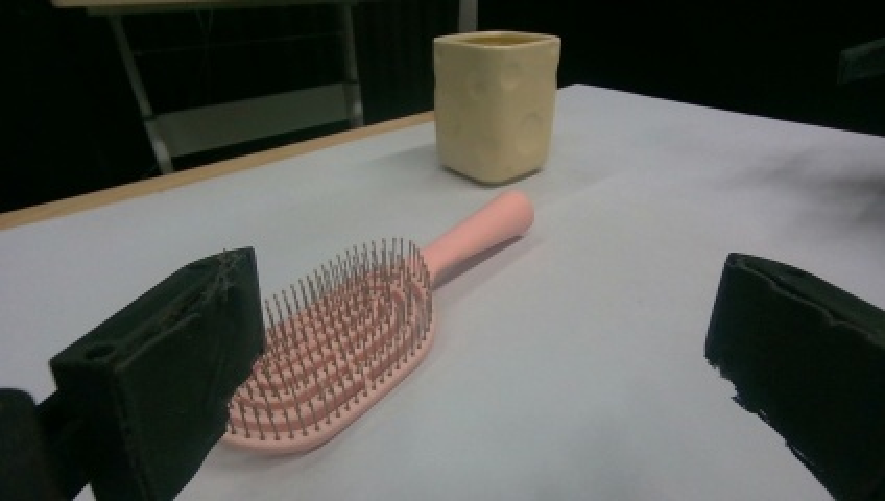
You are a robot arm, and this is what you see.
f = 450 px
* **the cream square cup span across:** 9.8 cm
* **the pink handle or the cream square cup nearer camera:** the pink handle
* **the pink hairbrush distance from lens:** 21.5 cm
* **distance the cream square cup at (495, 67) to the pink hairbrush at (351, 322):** 21.6 cm
